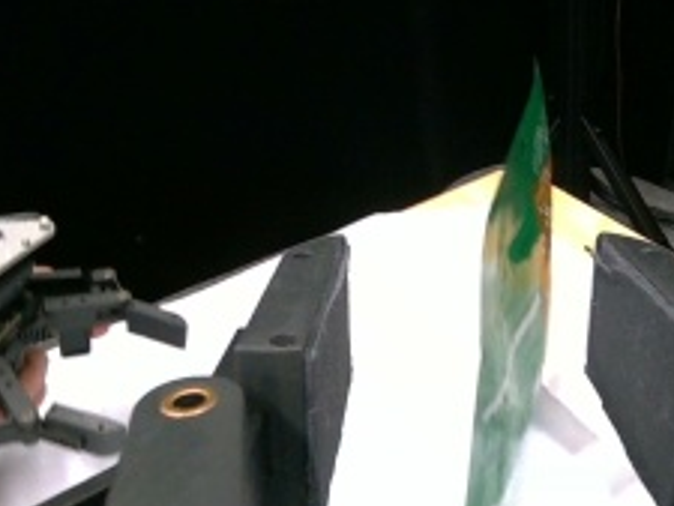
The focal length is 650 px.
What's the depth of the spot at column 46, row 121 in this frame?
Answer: About 1298 millimetres.
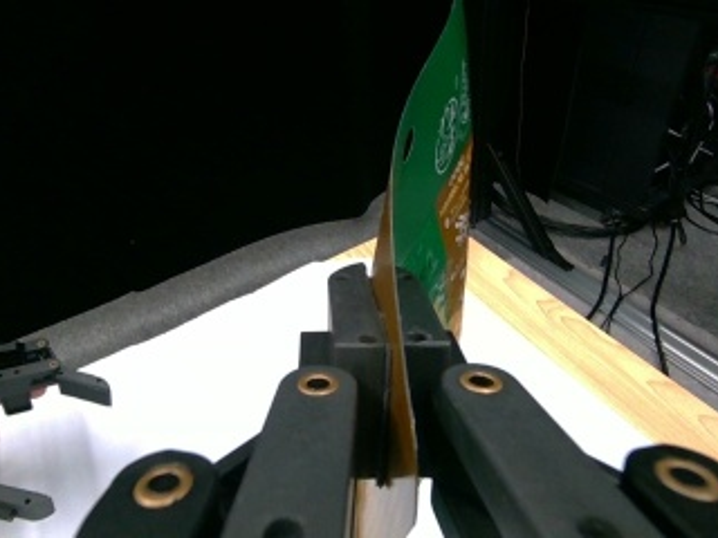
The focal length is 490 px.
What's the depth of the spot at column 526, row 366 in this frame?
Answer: About 434 millimetres.
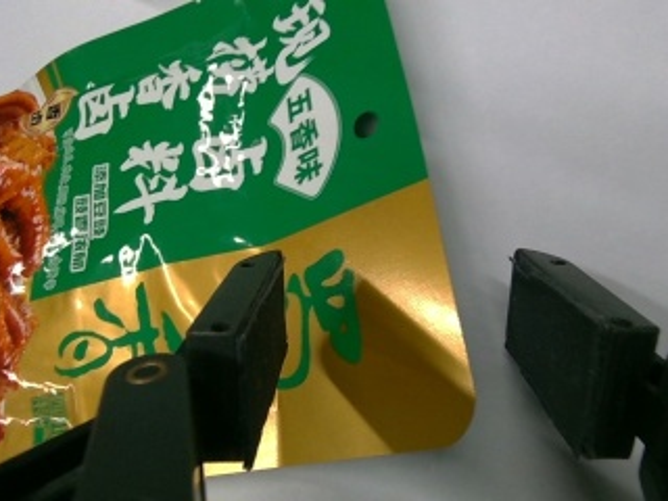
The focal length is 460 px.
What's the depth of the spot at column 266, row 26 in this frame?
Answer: About 154 millimetres.
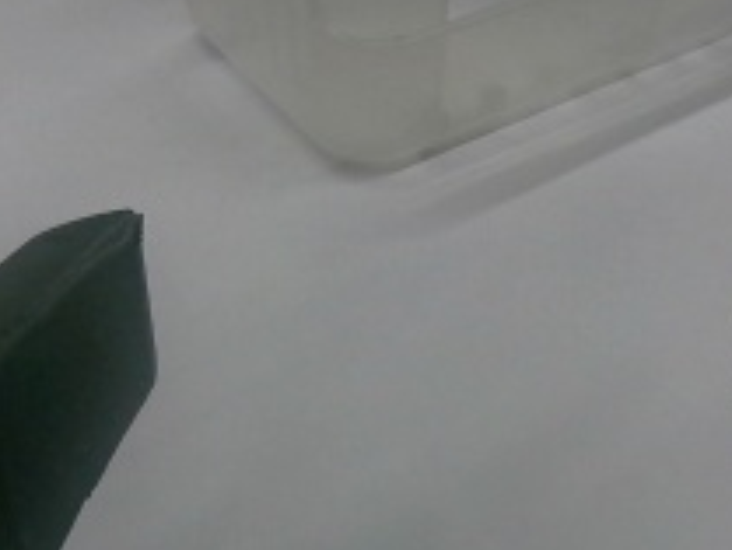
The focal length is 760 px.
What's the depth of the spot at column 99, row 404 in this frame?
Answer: About 86 millimetres.
